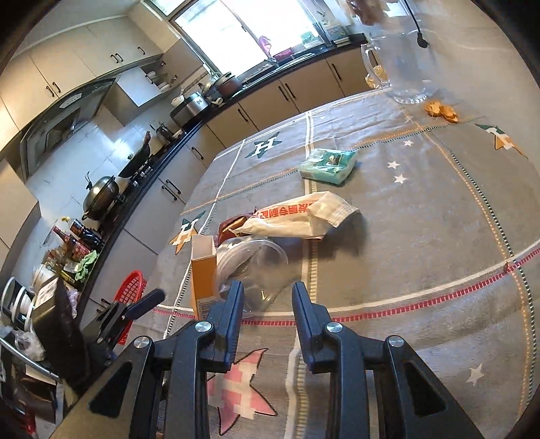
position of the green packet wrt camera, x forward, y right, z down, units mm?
(263, 87, -94)
